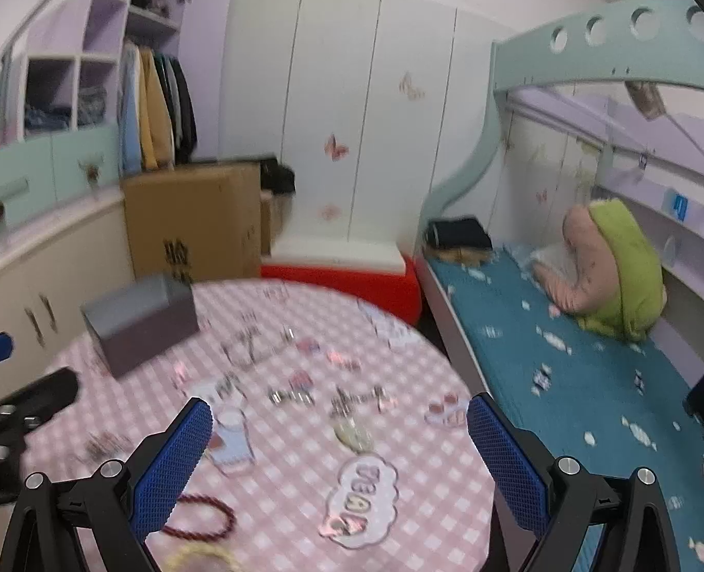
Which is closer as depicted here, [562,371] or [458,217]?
[562,371]

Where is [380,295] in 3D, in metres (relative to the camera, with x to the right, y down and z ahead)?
(0.137, 0.043, 1.513)

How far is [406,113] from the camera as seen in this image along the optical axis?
1.451m

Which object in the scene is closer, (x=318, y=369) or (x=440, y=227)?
(x=318, y=369)

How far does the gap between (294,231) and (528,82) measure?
1.419m

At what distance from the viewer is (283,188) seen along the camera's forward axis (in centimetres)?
144.6

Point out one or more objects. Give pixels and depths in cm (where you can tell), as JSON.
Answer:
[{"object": "pink checked cloth", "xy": [424, 373], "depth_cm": 38.4}, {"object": "red bracelet", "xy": [208, 520]}, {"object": "teal sheet", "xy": [574, 383], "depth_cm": 80.0}, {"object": "grey box", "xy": [141, 329], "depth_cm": 31.7}]

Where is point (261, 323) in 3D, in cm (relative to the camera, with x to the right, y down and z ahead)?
(-13.1, 5.3, 44.5)

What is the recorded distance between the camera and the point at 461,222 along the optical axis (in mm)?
1548

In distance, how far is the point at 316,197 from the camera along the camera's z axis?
5.430ft

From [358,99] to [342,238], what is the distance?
2.511 ft

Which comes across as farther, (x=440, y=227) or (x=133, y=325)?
(x=440, y=227)

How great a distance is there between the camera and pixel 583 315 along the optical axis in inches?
44.72

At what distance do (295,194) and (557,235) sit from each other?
162.0 cm

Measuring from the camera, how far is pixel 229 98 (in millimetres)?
1360

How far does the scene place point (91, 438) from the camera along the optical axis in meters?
0.219

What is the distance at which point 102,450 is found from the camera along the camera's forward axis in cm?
21.3

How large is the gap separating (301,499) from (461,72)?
182.4cm
